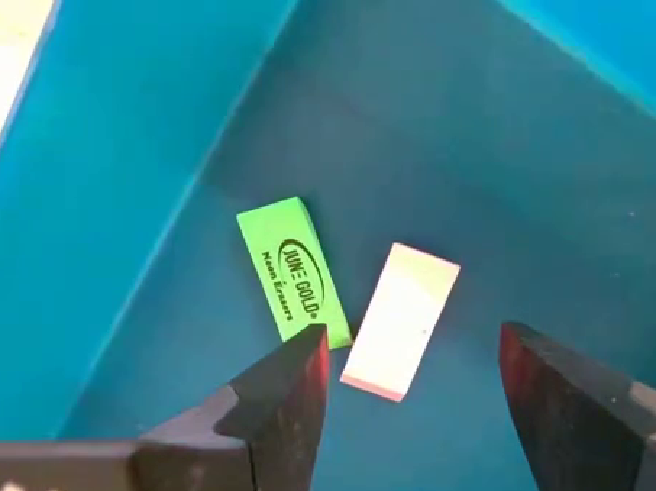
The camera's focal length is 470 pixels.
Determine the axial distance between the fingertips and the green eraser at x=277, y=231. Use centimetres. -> 3.6 cm along the approach axis.
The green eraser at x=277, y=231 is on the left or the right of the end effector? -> That's left.
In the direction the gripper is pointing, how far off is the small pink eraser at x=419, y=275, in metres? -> 0.034 m more.
